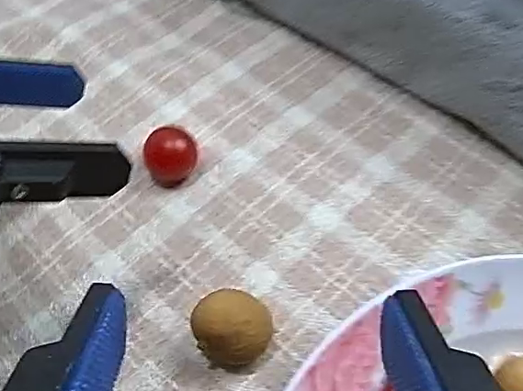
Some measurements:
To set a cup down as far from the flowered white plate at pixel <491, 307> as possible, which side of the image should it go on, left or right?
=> Left
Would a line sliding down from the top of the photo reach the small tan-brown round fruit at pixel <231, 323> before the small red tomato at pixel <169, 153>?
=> No
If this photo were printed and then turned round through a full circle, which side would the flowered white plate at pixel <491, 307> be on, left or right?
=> Right
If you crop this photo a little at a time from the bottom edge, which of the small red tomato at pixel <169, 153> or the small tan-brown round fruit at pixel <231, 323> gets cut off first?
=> The small tan-brown round fruit
